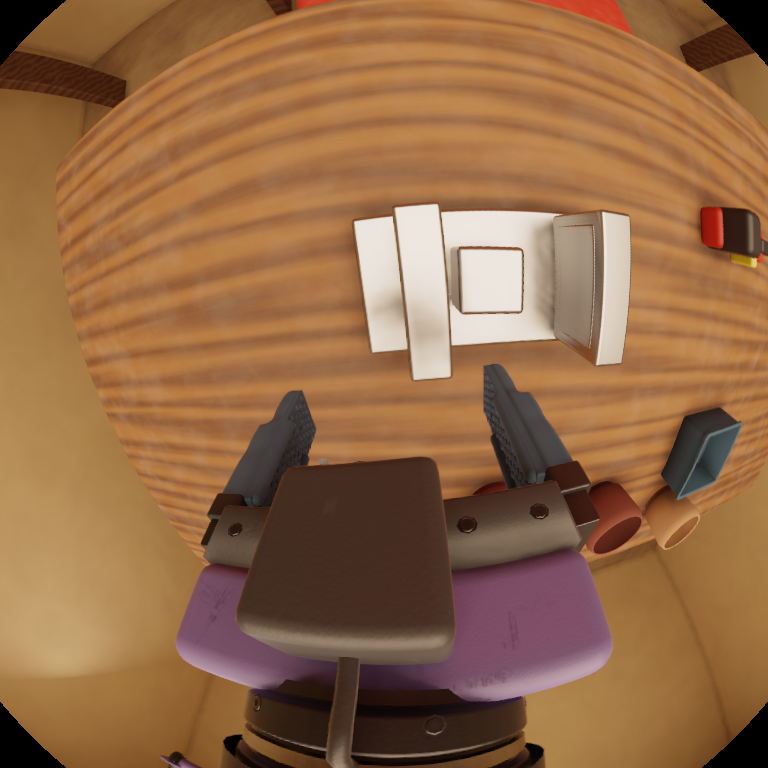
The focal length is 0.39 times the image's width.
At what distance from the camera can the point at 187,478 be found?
39.7 cm

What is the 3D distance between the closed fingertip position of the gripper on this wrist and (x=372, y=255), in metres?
0.133

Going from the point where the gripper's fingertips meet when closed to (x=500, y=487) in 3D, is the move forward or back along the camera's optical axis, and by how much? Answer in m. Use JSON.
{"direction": "forward", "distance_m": 0.170}

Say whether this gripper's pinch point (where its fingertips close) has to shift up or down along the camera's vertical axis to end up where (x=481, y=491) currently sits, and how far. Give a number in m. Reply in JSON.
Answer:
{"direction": "down", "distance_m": 0.124}

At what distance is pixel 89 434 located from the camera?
102.7 centimetres

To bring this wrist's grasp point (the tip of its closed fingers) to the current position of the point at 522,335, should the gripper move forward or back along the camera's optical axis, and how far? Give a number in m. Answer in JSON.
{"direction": "forward", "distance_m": 0.088}

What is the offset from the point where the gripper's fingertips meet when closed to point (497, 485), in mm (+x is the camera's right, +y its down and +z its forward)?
(134, 116, 178)

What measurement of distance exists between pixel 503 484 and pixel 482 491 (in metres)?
0.028

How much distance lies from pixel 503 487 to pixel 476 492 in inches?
1.50

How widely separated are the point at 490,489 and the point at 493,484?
0.015 m

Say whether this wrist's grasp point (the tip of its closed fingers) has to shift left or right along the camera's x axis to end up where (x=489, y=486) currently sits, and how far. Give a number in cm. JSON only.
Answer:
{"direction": "right", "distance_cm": 12.5}

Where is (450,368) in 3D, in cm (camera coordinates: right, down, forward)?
(4.2, -1.0, 18.6)

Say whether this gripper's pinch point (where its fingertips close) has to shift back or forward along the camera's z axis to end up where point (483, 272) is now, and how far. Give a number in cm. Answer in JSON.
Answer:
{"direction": "forward", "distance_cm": 3.2}

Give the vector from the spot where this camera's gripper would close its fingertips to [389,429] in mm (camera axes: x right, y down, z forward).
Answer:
(1, 41, 166)

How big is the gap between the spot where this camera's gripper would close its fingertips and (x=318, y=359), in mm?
157

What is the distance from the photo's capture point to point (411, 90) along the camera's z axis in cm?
17.5

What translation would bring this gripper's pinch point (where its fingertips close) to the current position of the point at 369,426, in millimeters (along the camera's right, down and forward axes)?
(-21, 38, 166)

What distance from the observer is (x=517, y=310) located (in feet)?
0.654

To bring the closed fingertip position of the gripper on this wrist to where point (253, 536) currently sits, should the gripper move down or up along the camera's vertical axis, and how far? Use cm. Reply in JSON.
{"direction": "down", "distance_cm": 3.2}

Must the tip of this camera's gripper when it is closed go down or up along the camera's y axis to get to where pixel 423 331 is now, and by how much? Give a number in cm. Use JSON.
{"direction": "up", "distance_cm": 4.0}
